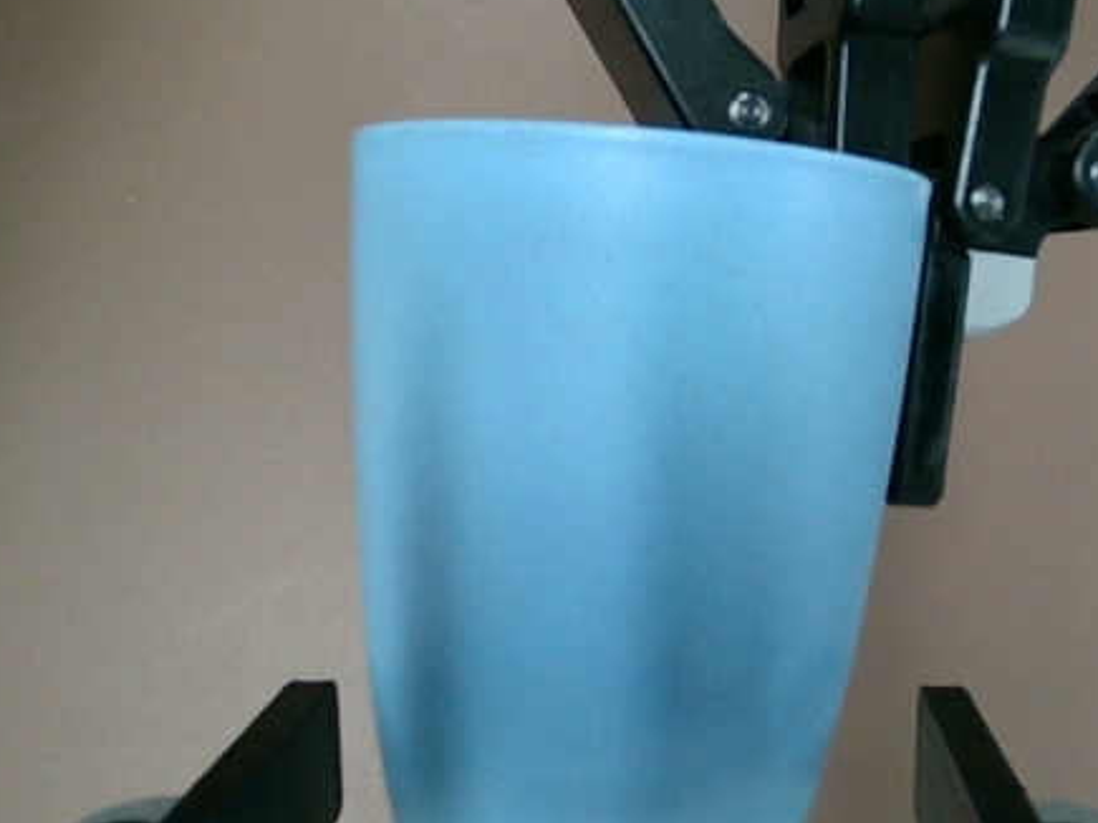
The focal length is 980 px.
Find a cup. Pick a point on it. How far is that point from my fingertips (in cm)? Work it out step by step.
Where the fingertips would meet: at (633, 704), depth ≈ 16.4 cm
Cup: at (632, 337), depth ≈ 13.2 cm
Forward = object depth - fingertip depth = 13.2 - 16.4 = -3.2 cm
Right of the fingertips ≈ 0.2 cm
Down from the fingertips ≈ -6.2 cm
Distance = sqrt(forward^2 + right^2 + down^2) = sqrt((-3.2)^2 + 0.2^2 + (-6.2)^2) = 7.0 cm
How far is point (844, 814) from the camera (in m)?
0.49
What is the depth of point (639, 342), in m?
0.13
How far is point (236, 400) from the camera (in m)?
0.49
